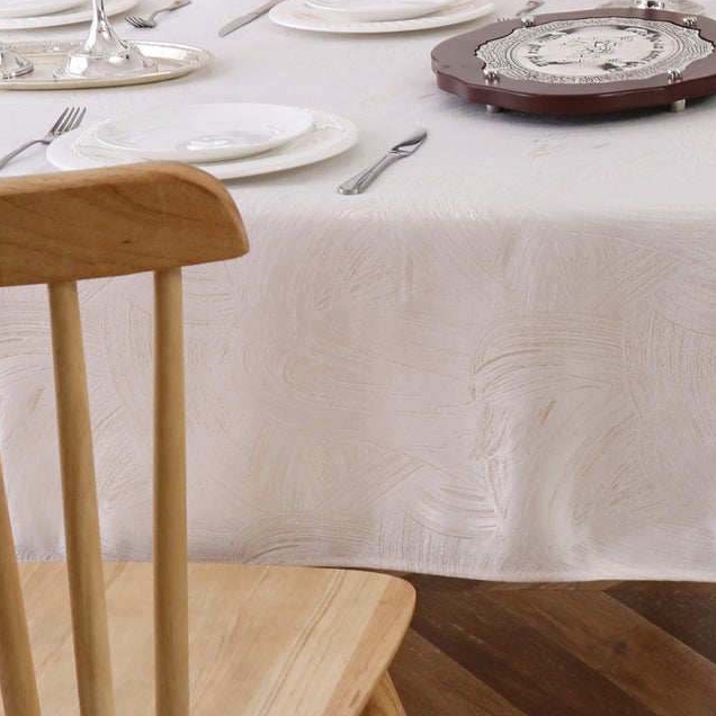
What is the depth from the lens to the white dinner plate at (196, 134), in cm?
127.0
